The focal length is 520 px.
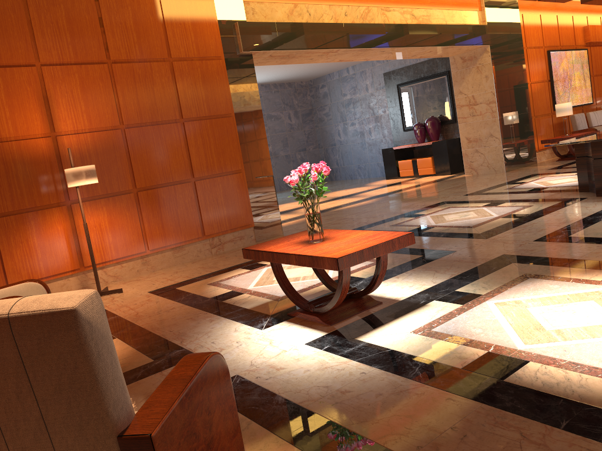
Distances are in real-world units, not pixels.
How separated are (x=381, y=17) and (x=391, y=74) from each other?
5542mm

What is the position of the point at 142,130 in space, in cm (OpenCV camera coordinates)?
(-201, -95, 659)

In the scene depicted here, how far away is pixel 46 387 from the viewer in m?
1.36

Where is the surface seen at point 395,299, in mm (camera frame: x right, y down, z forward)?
(711, 718, 3927)

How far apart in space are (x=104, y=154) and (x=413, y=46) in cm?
601

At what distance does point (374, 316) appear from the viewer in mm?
3646

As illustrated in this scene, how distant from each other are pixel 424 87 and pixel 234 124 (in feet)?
26.0

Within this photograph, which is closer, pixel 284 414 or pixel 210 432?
pixel 210 432

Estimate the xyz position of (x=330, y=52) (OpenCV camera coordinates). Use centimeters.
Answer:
(49, -254, 869)

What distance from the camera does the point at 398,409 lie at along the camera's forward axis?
2.37 metres

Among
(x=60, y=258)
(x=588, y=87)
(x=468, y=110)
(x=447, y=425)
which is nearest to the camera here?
(x=447, y=425)

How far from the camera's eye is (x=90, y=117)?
6.21 meters

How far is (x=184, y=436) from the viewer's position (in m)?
1.51

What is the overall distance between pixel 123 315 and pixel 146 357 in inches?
53.7

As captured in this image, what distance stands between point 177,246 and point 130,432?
5.62m

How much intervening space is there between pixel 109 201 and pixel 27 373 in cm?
525

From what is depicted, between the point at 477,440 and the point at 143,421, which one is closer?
the point at 143,421

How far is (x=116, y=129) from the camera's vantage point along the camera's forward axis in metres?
6.42

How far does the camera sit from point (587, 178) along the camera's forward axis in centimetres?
713

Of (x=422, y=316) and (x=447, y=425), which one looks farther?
(x=422, y=316)

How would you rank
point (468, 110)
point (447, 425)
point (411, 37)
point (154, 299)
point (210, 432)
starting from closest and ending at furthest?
1. point (210, 432)
2. point (447, 425)
3. point (154, 299)
4. point (411, 37)
5. point (468, 110)

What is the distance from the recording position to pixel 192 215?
22.9 feet

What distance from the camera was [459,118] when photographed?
472 inches
